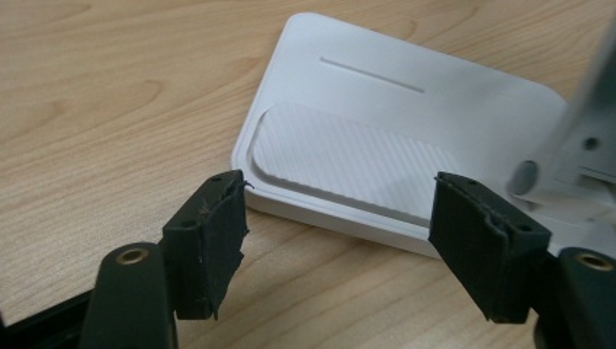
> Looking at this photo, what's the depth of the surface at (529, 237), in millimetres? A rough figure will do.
64 mm.
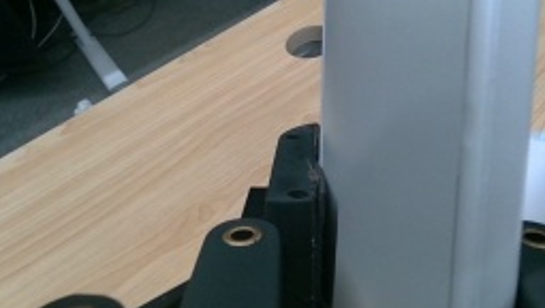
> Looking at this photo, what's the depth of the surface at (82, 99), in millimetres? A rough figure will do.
1590 mm.
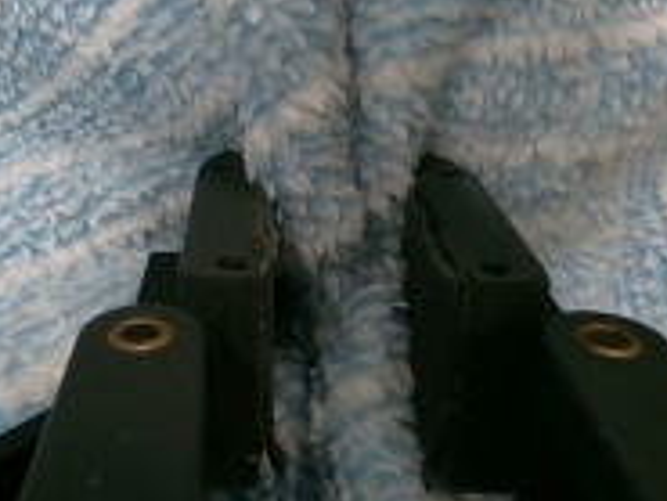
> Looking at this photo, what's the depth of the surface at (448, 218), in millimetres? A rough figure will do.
89 mm.
